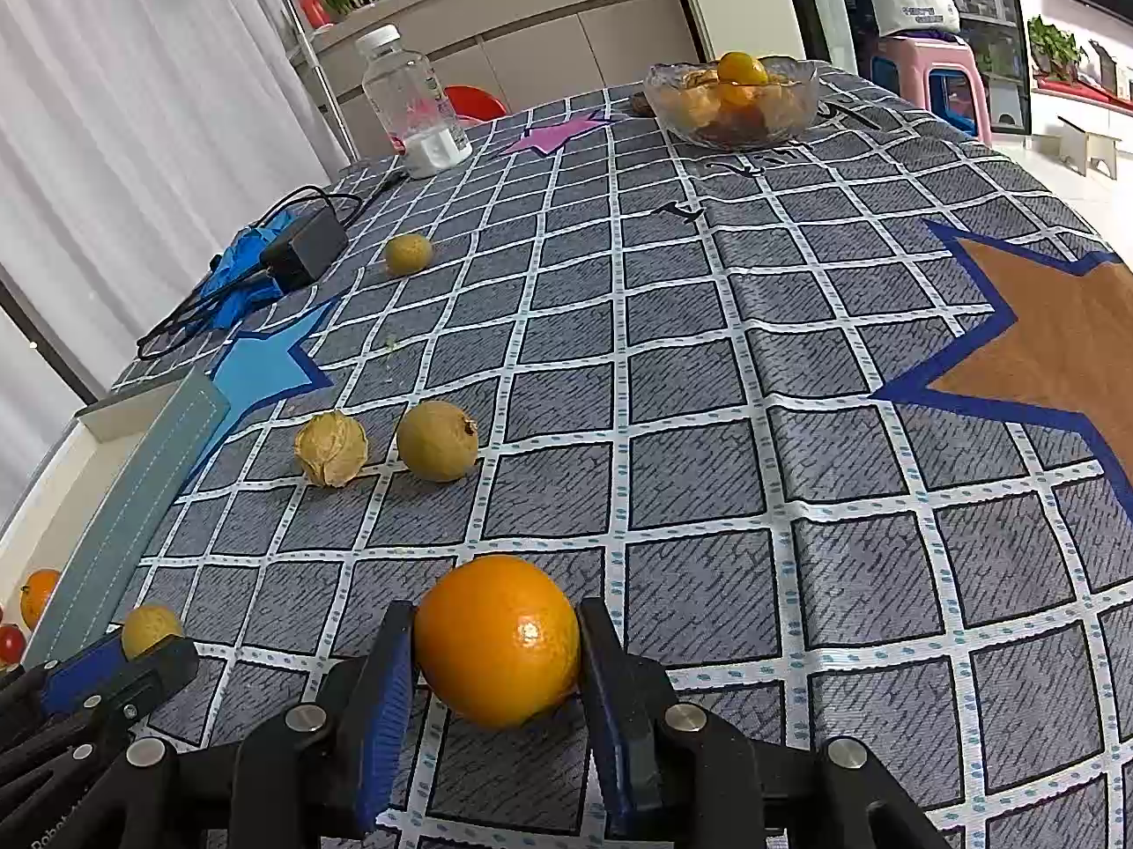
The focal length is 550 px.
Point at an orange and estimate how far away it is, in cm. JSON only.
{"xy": [493, 630], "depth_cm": 10.0}
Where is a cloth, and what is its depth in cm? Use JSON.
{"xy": [934, 579], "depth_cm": 9.7}
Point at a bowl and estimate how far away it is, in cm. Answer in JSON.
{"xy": [709, 114], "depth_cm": 26.6}
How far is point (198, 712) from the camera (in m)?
0.15
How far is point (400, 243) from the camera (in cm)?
29.7
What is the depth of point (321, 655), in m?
0.15
